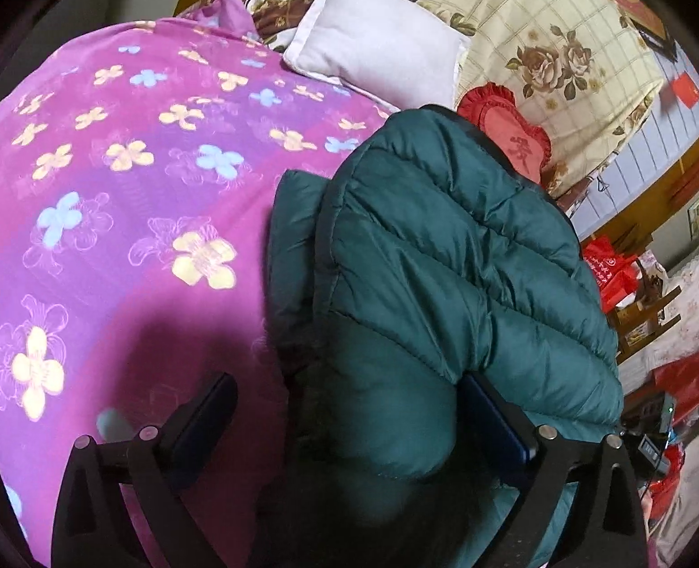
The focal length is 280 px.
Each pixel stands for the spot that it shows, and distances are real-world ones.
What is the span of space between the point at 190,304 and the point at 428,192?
0.118 metres

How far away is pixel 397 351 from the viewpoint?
0.274 feet

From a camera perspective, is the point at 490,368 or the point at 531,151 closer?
the point at 490,368

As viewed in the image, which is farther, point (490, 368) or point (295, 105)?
point (295, 105)

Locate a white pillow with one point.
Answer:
(380, 44)

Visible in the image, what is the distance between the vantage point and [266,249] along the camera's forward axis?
15.5cm

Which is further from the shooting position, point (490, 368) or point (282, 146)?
point (282, 146)

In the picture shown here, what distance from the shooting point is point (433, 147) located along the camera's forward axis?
0.109 m

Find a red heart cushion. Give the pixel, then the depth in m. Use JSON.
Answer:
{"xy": [510, 129], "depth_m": 0.671}

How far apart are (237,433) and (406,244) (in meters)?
0.103

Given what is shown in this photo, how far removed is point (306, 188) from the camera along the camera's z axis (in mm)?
124

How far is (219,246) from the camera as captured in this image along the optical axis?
0.140 metres

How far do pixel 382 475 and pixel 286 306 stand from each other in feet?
0.243

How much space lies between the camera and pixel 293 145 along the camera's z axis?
8.87 inches

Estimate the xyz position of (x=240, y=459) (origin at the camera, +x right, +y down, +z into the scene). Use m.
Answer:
(-0.046, 0.073, 0.093)

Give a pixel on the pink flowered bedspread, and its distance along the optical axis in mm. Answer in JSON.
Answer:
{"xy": [123, 210], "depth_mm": 118}

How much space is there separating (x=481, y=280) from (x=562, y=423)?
9.4 cm

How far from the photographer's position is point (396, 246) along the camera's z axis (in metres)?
0.094

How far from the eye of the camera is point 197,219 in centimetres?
14.1

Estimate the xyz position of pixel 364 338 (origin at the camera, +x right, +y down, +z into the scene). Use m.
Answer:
(0.004, 0.017, 0.083)

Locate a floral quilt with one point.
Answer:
(550, 53)
